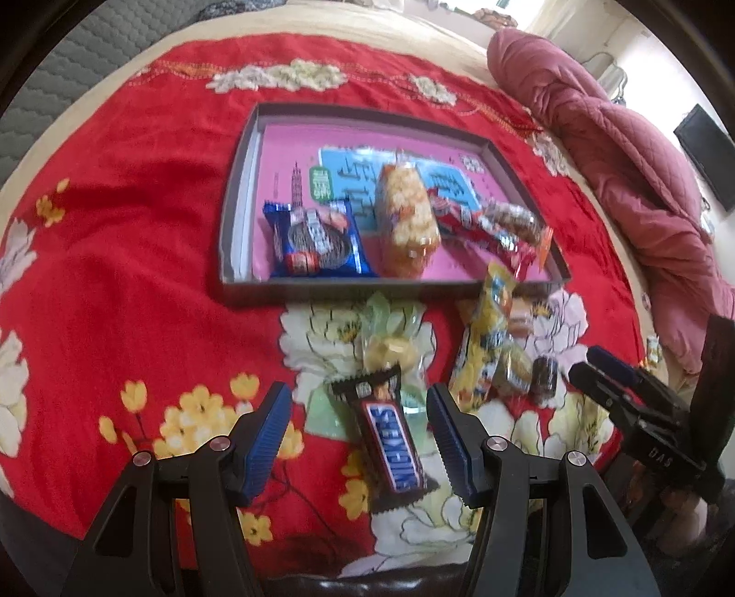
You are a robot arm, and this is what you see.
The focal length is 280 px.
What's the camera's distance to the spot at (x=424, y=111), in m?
0.327
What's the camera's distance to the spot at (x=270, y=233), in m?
0.192
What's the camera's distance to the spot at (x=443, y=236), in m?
0.234
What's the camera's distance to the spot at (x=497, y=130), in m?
0.365
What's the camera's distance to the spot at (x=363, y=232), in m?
0.214
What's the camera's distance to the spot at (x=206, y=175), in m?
0.193
